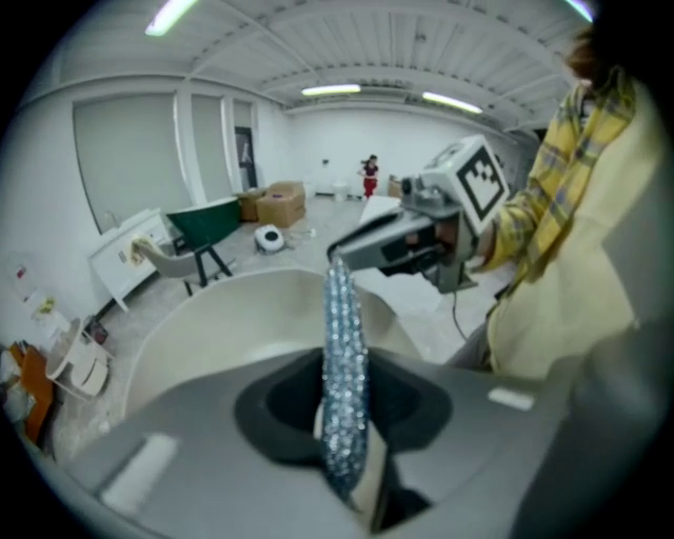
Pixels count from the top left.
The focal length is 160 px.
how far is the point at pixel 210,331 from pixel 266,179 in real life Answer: Just about 4.39 meters.
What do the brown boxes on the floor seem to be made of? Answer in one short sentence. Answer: They seem to be made of cardboard.
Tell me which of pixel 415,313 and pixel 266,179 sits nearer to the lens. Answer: Pixel 415,313, it seems.
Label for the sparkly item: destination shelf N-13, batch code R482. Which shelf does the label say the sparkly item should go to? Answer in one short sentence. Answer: The label says it should go to shelf N-13.
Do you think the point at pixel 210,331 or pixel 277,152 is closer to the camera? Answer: The point at pixel 210,331, it seems.
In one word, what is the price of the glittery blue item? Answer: Unknown
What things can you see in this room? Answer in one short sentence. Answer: I can see a glittery blue item, a gripper with a black-and-white marker, brown boxes, a chair, a large cream basin-like object and two people.
